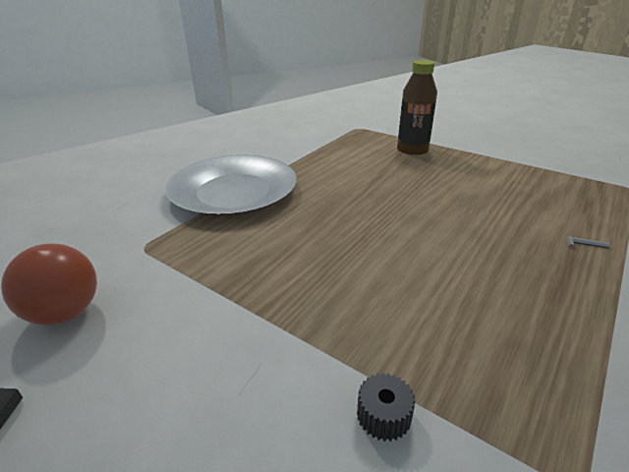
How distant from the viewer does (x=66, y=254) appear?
13.02 inches

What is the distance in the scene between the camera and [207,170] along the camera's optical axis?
574 millimetres

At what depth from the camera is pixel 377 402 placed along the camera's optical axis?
0.859 feet

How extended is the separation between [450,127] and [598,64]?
727mm

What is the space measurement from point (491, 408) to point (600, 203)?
360 mm

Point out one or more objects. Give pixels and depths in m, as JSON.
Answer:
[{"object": "gear", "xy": [382, 414], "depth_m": 0.255}, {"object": "ball", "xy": [48, 283], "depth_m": 0.313}, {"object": "hex key", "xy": [586, 242], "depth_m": 0.434}, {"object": "bottle", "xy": [418, 109], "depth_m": 0.598}]

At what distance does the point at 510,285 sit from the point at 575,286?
5.9 centimetres

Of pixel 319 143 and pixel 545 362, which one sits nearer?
pixel 545 362

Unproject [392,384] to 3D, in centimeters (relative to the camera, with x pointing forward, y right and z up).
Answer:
(27.2, 5.1, -9.8)

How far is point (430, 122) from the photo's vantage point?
0.62 m

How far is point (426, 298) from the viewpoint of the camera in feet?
1.22

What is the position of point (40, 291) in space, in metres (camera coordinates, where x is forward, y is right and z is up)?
(0.311, -0.205, -0.042)

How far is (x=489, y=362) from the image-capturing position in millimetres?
312

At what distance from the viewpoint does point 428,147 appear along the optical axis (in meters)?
0.64

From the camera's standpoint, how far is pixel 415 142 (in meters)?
0.63

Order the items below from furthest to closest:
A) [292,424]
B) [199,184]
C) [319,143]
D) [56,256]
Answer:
[319,143]
[199,184]
[56,256]
[292,424]

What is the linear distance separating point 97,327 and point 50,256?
0.07 m
